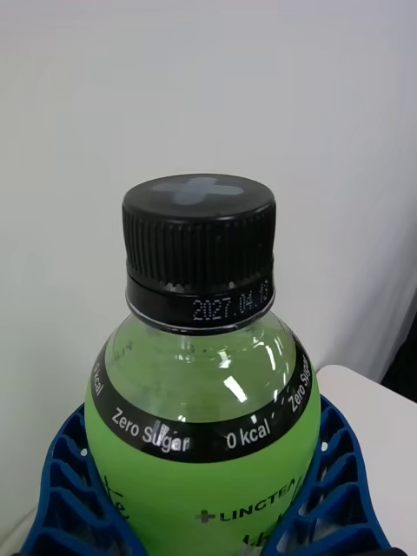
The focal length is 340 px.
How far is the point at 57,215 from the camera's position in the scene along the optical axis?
162 mm

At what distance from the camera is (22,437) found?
194 mm

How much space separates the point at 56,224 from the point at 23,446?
5.24 inches

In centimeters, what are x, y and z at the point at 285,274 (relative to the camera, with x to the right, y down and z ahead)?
(8.2, -0.5, 35.8)

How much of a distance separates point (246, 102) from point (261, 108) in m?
0.016

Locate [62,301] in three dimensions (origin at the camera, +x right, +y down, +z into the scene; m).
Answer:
(-0.077, 0.012, 0.181)

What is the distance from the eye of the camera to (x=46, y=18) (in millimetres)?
131

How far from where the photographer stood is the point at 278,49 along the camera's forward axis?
0.226 metres

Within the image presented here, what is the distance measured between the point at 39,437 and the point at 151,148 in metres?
0.181

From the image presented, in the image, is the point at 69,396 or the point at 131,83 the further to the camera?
the point at 69,396

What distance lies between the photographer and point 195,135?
8.05 inches

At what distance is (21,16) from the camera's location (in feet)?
0.410

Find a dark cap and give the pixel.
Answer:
[197, 235]

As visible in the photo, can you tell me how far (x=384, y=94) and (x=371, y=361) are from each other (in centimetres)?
62.1

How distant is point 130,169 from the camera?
0.596 feet

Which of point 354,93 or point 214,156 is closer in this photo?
point 214,156

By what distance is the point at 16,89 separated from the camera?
13.2 centimetres

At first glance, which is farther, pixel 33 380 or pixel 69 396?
pixel 69 396

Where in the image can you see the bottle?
[199,426]
